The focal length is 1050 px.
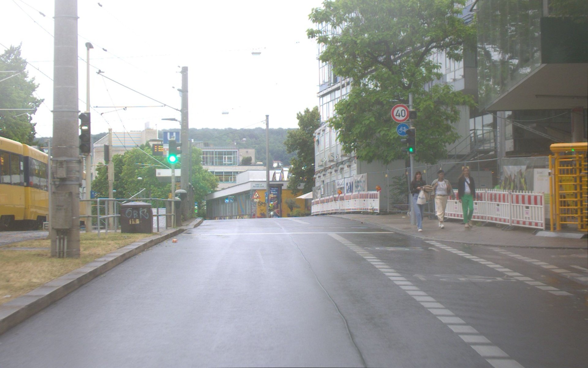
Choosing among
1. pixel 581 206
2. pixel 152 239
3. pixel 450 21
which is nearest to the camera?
pixel 152 239

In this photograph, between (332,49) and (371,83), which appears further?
(371,83)

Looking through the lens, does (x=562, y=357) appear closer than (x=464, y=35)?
Yes

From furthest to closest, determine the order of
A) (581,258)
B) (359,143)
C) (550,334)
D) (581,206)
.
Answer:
1. (359,143)
2. (581,206)
3. (581,258)
4. (550,334)

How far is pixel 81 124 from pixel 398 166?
125 ft

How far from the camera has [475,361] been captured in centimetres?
903

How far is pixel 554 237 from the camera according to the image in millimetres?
26159

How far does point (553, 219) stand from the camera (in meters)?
27.2

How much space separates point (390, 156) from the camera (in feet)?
168

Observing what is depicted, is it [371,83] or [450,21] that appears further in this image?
[371,83]

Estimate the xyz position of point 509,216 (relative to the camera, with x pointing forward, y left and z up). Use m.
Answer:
(30.12, -6.25, -1.03)

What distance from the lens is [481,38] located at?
48536mm

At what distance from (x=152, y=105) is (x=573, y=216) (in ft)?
75.1

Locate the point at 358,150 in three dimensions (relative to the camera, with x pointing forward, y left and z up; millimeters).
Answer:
(51666, -3287, 1464)

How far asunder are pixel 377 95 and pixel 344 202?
12.3 meters

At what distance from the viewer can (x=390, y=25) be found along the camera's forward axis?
158 ft

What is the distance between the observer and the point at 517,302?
13.4 meters

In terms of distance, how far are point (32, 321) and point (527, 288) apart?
758 cm

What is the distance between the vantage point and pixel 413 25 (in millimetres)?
47959

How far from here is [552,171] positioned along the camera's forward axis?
91.2 feet

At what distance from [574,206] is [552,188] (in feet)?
3.26

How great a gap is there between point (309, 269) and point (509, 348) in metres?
8.26

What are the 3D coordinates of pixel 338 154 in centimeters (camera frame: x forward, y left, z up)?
(6128, -272, 151)
